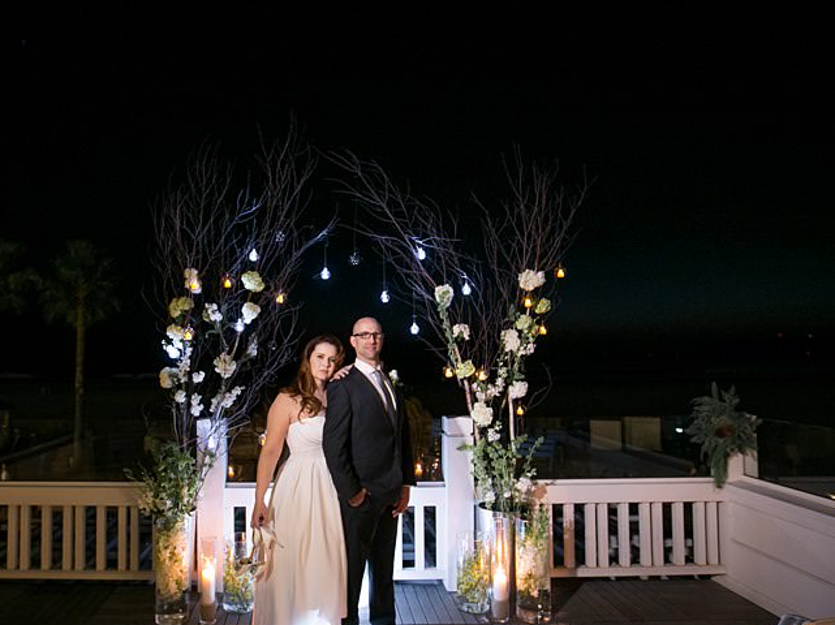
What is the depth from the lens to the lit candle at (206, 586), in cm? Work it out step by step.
Opposite edges: (208, 555), (208, 624)
Actual span across the view ≈ 40.7 cm
Apparent span = 624 - 555 = 69 px
Focal length ≈ 730 px
Distance = focal length · actual span / apparent span = 730 · 40.7 / 69 = 430.6 cm
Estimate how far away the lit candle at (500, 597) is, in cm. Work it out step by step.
Opposite edges: (500, 567), (500, 621)
Actual span across the view ≈ 31.9 cm
Apparent span = 621 - 567 = 54 px
Distance = focal length · actual span / apparent span = 730 · 31.9 / 54 = 431.2 cm
